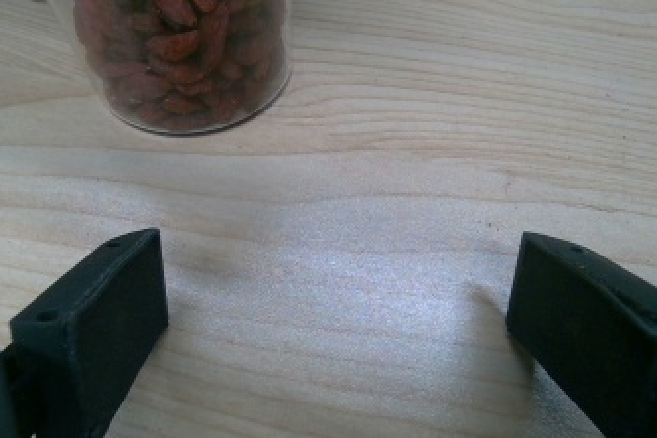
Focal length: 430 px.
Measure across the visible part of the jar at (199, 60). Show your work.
True size: about 5.5 cm
Endpoints: (83, 60), (289, 60)
Size in the image = 289 - 83 = 206 px
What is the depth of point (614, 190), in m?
0.12
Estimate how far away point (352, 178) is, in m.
0.12
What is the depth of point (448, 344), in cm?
9.9
